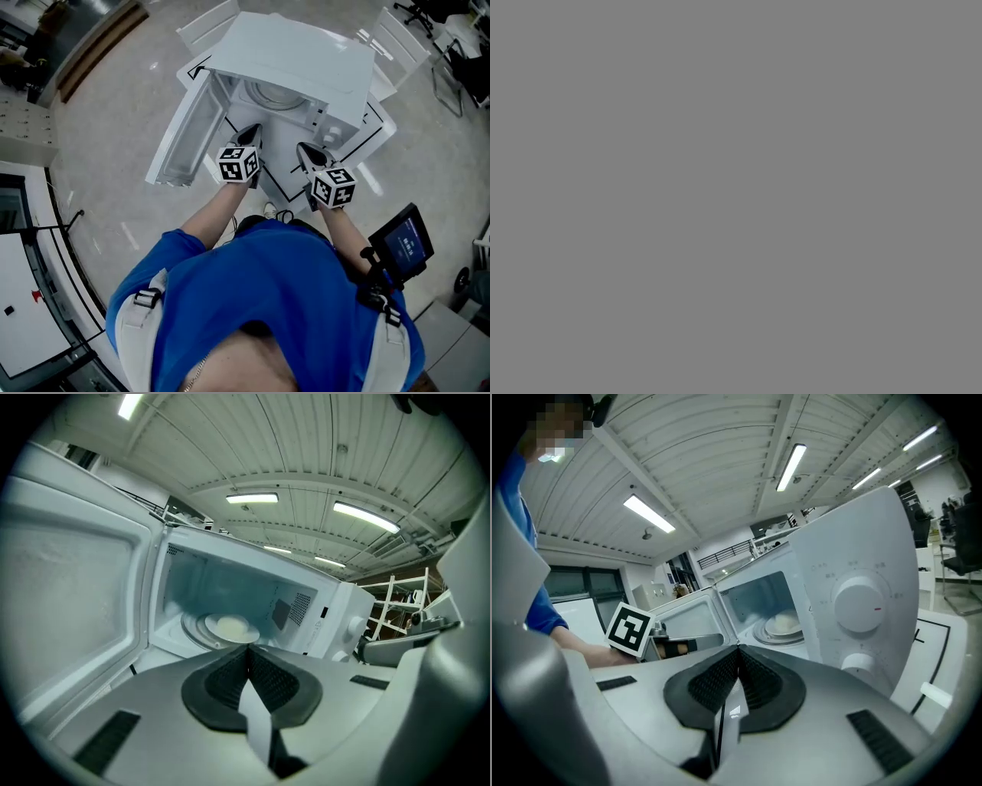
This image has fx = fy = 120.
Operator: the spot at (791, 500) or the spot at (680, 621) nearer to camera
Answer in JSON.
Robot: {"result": "spot at (680, 621)"}
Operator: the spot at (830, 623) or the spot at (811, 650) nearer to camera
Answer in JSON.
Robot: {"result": "spot at (830, 623)"}
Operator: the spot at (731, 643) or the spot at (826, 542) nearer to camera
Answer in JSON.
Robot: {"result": "spot at (826, 542)"}
